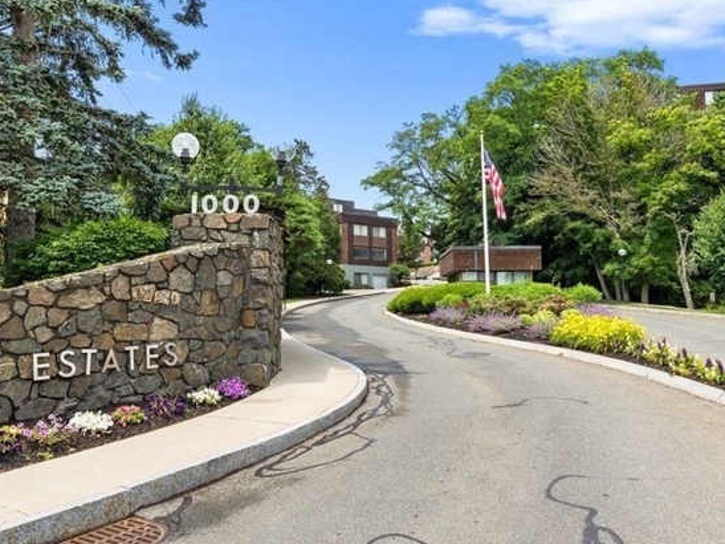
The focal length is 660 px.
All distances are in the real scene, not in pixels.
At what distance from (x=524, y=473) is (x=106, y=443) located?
12.8 feet

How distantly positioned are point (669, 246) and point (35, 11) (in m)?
35.1

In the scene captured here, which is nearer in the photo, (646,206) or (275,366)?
(275,366)

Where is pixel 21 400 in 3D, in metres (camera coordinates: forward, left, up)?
(6.53, 3.35, -1.26)

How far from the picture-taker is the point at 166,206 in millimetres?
15520

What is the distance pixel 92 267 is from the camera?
8.19m

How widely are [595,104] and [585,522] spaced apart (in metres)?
40.6

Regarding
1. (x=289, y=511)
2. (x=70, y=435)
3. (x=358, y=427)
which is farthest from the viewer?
(x=358, y=427)

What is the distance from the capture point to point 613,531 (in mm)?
4310

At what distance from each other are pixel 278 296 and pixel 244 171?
1495cm

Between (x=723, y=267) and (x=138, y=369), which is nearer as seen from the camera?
(x=138, y=369)

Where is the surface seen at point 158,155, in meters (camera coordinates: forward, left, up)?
(11.95, 3.67, 2.08)

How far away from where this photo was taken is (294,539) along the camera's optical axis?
14.2 ft

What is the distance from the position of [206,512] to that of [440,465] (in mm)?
2134

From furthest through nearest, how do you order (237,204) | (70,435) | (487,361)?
(487,361), (237,204), (70,435)

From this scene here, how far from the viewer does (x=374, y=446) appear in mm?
6661

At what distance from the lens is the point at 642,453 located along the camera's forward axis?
20.2 ft

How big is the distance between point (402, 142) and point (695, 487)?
51963 millimetres

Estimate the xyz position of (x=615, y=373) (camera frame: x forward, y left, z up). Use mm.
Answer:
(11247, -4327, -1738)

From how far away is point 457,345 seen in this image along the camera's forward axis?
1597 cm

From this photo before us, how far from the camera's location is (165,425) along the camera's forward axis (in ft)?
23.2

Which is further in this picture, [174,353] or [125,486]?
[174,353]

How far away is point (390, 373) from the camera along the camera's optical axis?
38.0 feet
